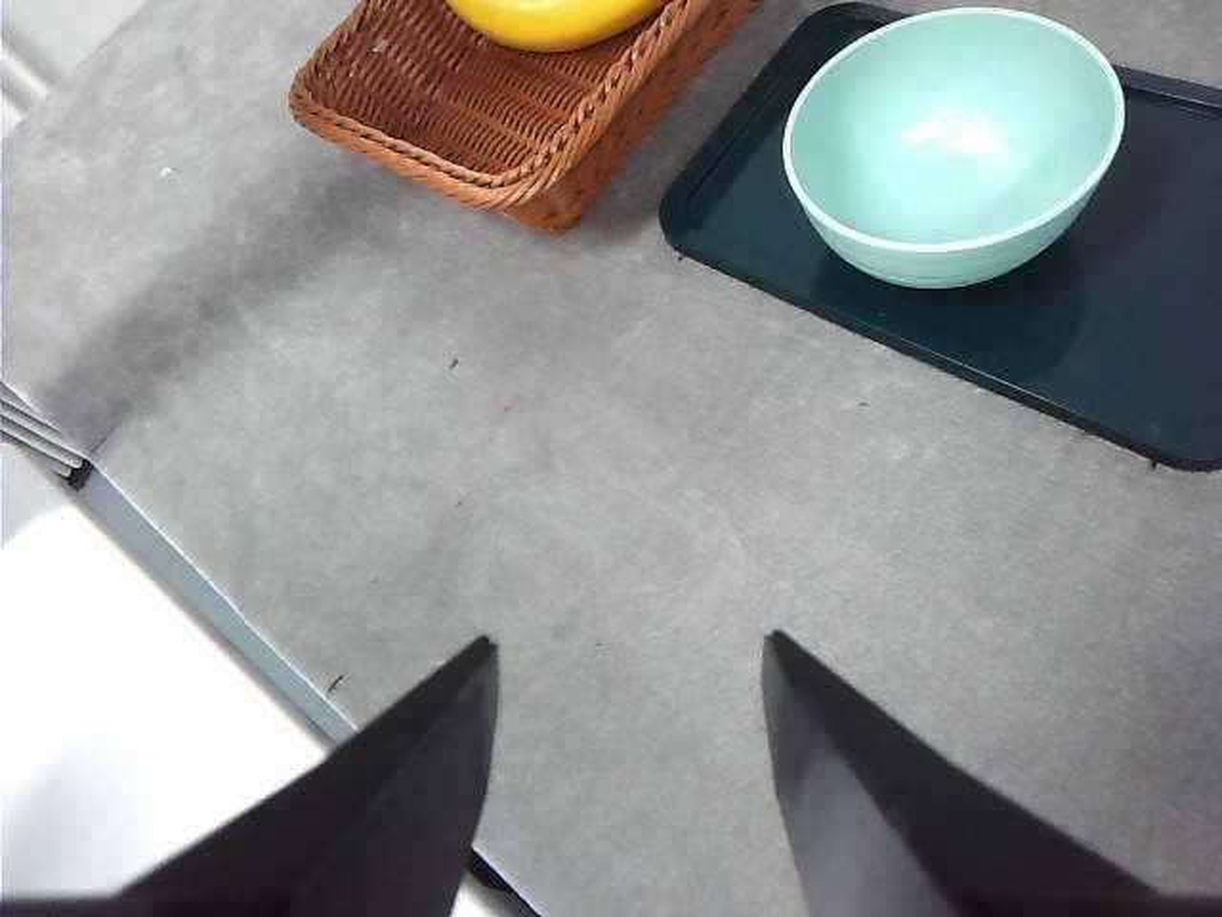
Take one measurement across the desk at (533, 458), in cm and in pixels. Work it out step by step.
True size ≈ 49.5 cm
Edges: (100, 458), (1142, 458)
Apparent size = 1142 - 100 = 1042 px
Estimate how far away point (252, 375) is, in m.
0.46
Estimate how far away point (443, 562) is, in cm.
37.7
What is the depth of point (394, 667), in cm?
36.2
